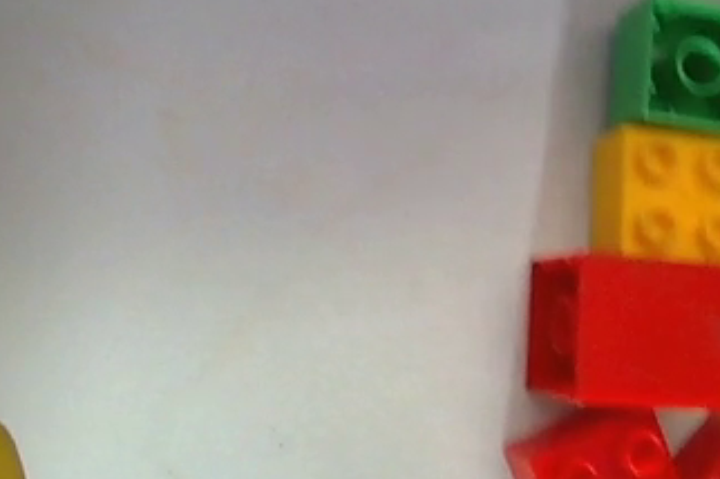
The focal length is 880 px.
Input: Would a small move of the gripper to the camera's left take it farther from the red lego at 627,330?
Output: yes
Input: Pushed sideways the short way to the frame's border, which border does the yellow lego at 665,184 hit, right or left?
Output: right
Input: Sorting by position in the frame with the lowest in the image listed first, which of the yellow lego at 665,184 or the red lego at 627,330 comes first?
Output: the red lego
